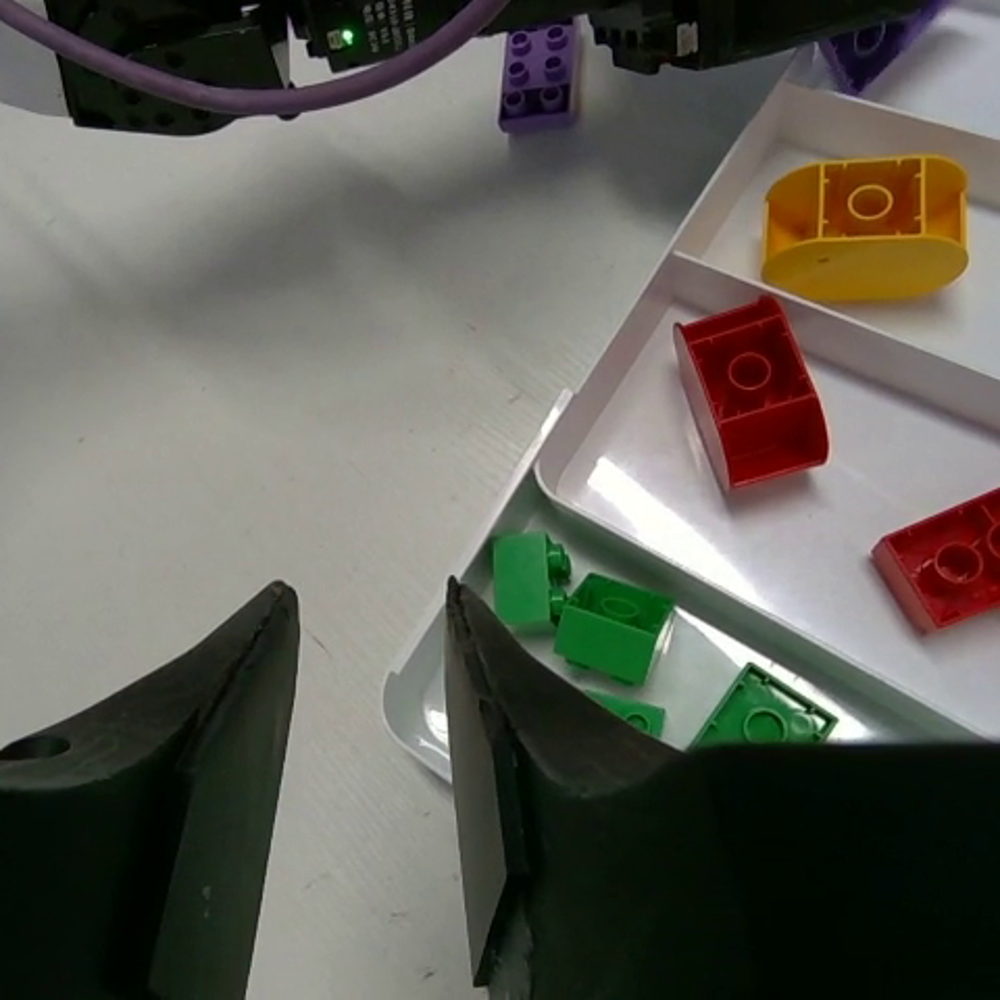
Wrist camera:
1. Should an alarm that triggers when the green lego @ (615, 630) is left of the gripper in the camera view stay silent? Format: JSON
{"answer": "yes"}
2. Which side of the frame, right or left, is free of the white tray @ (942, 390)? Format: JSON
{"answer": "left"}
3. Does dragging the white tray @ (942, 390) leftward take it away from the middle of the image? Format: JSON
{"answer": "no"}
